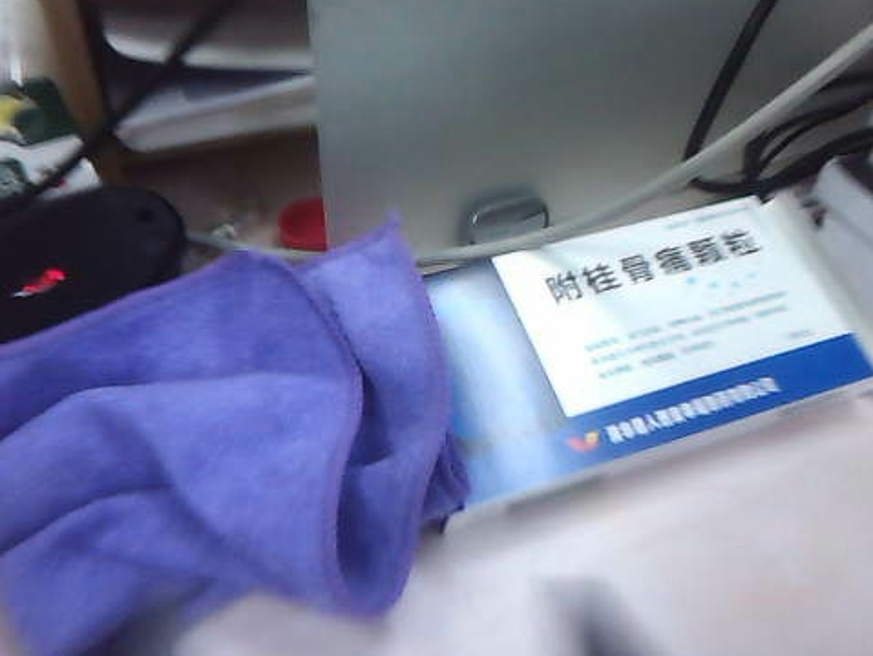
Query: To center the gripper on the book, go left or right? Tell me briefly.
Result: Right, that's it.
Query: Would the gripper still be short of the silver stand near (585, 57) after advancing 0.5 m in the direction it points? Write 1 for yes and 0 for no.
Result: 0
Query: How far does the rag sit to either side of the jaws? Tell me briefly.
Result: Should be 0.072 m to the left.
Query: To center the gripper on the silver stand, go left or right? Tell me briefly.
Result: Pretty sure it's right.
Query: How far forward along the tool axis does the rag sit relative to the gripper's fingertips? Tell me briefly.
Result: Approximately 0.140 m.
